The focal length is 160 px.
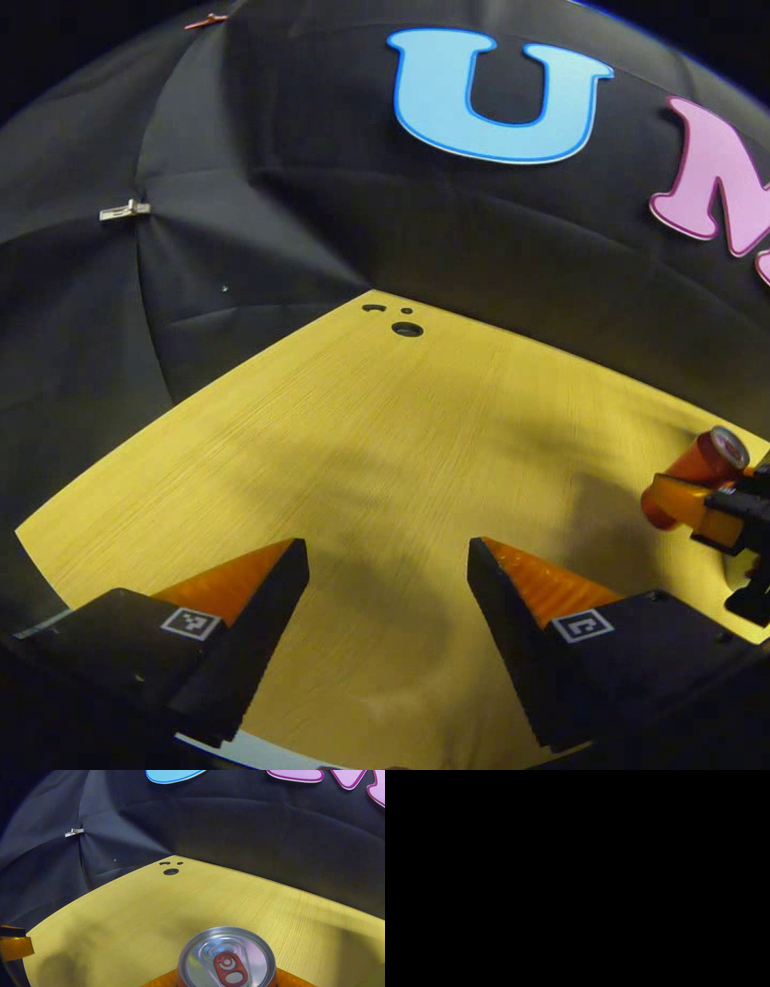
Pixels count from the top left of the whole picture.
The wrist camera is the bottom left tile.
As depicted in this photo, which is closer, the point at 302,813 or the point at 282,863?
the point at 302,813

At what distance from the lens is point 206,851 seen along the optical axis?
0.55m

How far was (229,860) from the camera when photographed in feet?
1.68

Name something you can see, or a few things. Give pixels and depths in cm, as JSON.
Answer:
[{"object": "pop can", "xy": [227, 968], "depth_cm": 6.8}, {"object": "bench", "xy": [115, 915], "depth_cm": 36.4}]

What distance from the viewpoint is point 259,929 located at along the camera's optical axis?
0.907ft

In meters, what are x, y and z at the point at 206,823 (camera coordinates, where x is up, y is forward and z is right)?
(0.188, 0.453, 0.034)

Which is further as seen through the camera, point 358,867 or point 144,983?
point 358,867

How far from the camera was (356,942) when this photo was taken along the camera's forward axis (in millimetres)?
178

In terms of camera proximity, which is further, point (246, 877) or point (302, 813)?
point (246, 877)

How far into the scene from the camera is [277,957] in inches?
8.15

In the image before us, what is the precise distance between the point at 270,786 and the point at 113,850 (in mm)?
723

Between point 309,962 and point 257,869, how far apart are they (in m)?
0.34

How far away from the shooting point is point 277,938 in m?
0.25

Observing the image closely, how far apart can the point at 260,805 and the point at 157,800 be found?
0.35m

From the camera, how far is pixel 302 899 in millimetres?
350

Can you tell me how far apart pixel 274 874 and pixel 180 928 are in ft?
1.06

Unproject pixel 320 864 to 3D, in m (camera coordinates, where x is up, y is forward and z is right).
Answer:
(0.051, 0.295, 0.304)

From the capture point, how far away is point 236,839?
0.43 m
